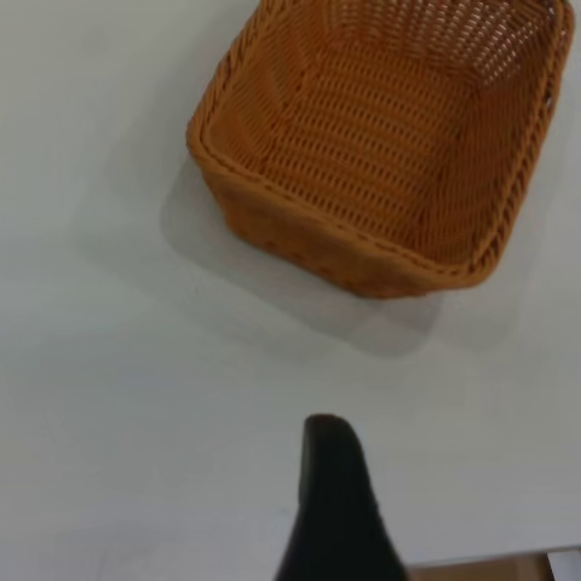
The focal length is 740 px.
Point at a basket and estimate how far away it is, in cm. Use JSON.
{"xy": [381, 139], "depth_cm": 56.4}
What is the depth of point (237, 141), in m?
0.508
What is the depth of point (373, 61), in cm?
59.4
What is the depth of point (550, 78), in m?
0.503
